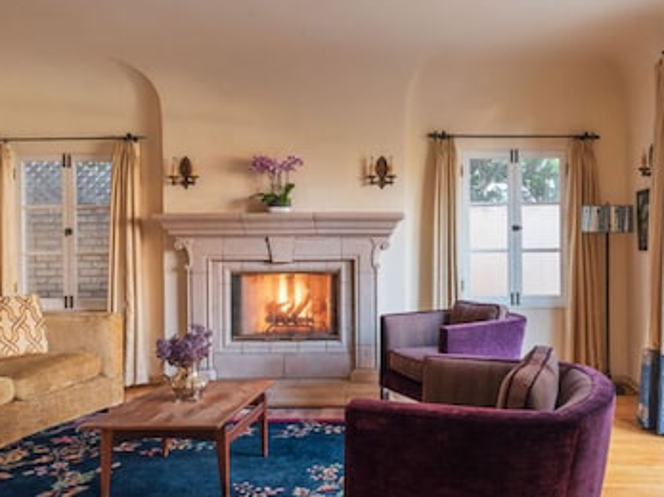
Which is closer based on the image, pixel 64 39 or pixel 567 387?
pixel 567 387

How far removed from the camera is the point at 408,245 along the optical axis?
5.27 m

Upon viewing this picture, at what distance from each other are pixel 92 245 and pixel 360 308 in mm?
2526

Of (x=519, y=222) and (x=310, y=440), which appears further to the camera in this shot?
(x=519, y=222)

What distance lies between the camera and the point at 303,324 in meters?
5.45

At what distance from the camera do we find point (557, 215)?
499 centimetres

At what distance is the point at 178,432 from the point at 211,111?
335 cm

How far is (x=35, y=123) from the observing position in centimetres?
587

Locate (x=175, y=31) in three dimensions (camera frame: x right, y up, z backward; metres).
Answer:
(-1.08, 1.54, -4.52)

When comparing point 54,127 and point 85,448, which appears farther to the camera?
point 54,127

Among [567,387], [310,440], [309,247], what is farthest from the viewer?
[309,247]

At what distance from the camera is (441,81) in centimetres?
516

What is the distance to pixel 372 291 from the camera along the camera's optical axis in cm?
518

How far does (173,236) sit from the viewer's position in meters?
5.48

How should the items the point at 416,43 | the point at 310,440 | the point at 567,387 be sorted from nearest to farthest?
the point at 567,387
the point at 310,440
the point at 416,43

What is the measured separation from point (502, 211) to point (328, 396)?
7.30ft

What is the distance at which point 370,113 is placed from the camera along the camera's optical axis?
17.1ft

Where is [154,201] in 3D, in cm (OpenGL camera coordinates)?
(-156, 41, -569)

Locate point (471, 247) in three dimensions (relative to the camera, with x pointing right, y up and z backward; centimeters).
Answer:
(128, 1, -516)

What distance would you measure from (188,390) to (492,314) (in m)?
2.04

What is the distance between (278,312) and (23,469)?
7.95ft

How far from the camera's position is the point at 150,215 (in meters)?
5.61

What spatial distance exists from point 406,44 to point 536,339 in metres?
2.74
